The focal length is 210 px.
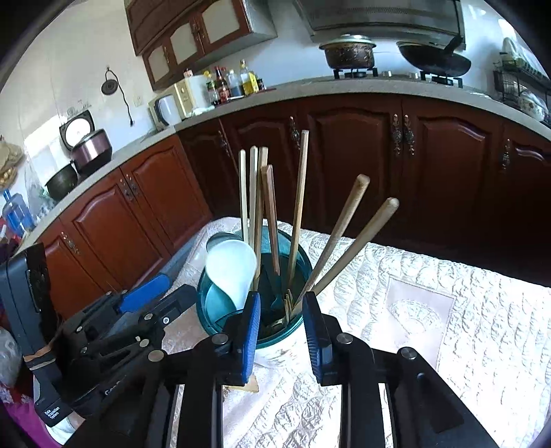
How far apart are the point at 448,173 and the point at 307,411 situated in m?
0.799

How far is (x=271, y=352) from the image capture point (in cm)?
16.8

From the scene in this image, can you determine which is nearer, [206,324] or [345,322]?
[206,324]

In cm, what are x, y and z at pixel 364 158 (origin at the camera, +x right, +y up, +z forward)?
(32.2, 32.1, 69.4)

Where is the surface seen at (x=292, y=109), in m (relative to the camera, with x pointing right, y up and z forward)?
(0.057, 0.516, 0.688)

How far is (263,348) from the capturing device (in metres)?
0.159

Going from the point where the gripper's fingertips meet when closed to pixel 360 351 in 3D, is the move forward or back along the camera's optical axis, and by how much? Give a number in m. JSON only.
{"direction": "back", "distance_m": 0.059}

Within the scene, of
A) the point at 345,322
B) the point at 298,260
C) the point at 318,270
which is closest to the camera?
the point at 318,270

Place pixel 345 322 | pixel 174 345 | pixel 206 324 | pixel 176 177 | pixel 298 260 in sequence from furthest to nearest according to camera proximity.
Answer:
pixel 176 177 → pixel 174 345 → pixel 345 322 → pixel 298 260 → pixel 206 324

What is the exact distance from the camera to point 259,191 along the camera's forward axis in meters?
0.206

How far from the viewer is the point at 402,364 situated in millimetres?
61

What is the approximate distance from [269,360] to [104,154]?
1.241 metres

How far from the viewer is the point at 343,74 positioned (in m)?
0.698

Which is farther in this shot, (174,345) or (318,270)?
(174,345)

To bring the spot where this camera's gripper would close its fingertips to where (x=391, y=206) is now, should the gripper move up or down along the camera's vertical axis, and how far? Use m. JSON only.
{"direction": "up", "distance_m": 0.056}

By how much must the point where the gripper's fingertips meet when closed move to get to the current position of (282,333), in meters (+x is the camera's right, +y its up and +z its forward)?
(0.003, -0.035, 0.032)

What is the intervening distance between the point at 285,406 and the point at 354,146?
2.567ft

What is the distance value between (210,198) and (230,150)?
0.441m

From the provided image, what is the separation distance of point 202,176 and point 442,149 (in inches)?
49.02

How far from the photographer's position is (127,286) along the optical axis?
3.224ft

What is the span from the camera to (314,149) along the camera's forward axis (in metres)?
0.773

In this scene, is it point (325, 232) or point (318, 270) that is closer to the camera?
point (318, 270)

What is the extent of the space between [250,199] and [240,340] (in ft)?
0.515

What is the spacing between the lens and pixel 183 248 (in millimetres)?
1309

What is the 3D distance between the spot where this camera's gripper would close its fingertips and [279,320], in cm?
6.1

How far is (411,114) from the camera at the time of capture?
487 mm

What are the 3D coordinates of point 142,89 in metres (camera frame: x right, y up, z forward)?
(-1.091, 1.253, 1.102)
